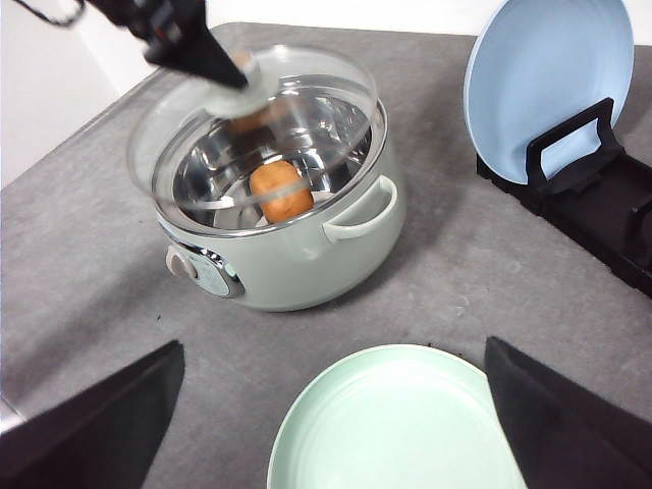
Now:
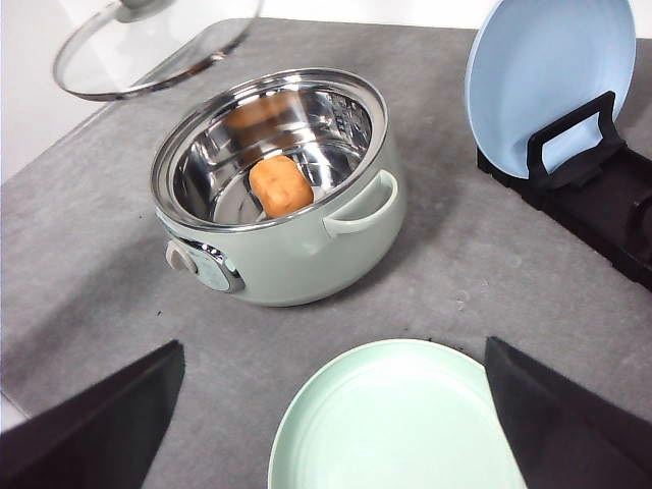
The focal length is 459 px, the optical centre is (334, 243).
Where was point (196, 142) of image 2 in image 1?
[196, 146]
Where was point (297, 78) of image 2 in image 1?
[298, 84]
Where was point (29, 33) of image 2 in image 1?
[30, 37]
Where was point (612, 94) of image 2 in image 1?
[611, 100]
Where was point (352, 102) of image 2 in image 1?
[353, 108]
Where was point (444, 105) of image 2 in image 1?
[444, 111]
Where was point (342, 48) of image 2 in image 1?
[342, 54]
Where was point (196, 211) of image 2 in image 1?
[196, 216]
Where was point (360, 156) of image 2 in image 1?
[359, 161]
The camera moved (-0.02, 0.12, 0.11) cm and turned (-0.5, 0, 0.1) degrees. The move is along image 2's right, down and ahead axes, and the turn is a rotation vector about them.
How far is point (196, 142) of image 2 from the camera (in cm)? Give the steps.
Same point in image 1: (196, 146)
Lens distortion: small
Corrected for the turn = (196, 146) rotated by (0.5, 0, -0.1) degrees = (196, 142)
Parallax in x = 196 - 196 = 0 px, too small to triangulate
Depth ≈ 49.8 cm
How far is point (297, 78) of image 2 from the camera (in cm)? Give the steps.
Same point in image 1: (298, 84)
Lens distortion: small
Corrected for the turn = (298, 84) rotated by (0.5, 0, -0.1) degrees = (298, 80)
Parallax in y = 80 - 78 = 2 px, too small to triangulate
Depth ≈ 49.8 cm
